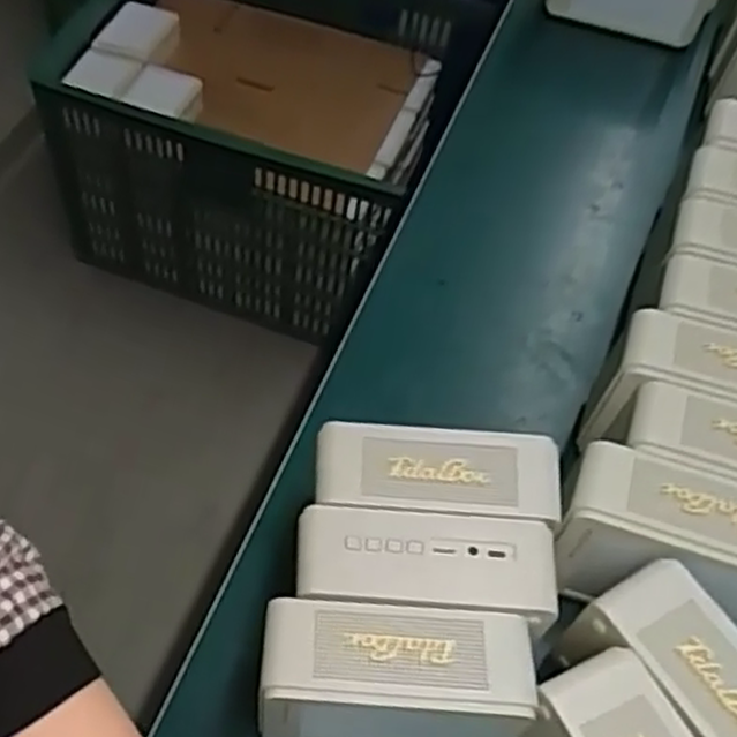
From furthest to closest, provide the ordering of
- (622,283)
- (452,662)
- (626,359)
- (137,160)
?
1. (137,160)
2. (622,283)
3. (626,359)
4. (452,662)

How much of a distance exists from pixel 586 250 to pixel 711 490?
29.0cm

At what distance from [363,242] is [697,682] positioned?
1058 millimetres

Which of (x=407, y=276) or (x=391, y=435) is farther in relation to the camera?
(x=407, y=276)

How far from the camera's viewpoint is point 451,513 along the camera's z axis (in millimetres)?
497

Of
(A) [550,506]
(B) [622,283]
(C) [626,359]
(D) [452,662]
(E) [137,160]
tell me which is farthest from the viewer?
(E) [137,160]

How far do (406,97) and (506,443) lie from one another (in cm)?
114.0

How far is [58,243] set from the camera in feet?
6.04

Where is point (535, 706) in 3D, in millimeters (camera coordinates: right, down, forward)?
(82, 170, 448)

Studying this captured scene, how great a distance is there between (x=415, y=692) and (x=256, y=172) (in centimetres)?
104.7

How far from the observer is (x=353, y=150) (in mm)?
1601

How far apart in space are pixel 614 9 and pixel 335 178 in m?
0.50

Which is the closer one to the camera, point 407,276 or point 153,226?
point 407,276

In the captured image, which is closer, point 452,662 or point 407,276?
point 452,662

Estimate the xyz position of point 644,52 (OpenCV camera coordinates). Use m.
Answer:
(0.258, -0.301, 0.937)

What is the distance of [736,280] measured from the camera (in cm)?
61.9

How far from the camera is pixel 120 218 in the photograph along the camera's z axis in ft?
5.21

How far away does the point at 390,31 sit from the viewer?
65.61 inches

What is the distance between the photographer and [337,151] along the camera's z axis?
1617mm

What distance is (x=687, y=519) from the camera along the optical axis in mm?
512

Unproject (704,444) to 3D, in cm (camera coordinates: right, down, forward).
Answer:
(18.9, 4.6, 54.1)

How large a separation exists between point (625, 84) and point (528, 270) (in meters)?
0.26

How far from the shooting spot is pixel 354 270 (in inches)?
58.14
